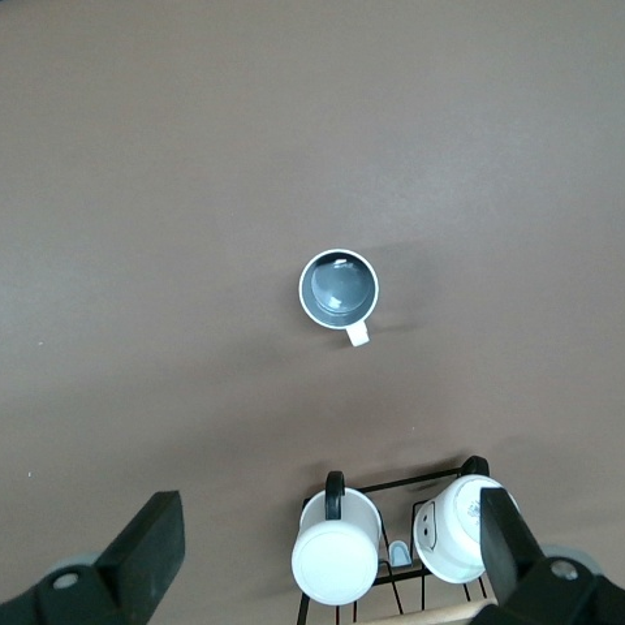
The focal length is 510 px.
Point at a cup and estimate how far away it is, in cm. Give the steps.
Position in the image: (337, 285)
Endpoints: (330, 327), (347, 250)
Size in pixels = sqrt((347 - 330)^2 + (327 - 250)^2) = 79 px
Real size ≈ 9.0 cm
Distance = focal length * real size / size in pixels = 510 * 9.0 / 79 = 58.1 cm
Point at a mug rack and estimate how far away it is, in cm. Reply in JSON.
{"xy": [475, 465], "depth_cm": 59.2}
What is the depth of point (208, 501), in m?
0.650
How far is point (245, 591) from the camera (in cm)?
66.7
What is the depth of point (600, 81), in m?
0.580
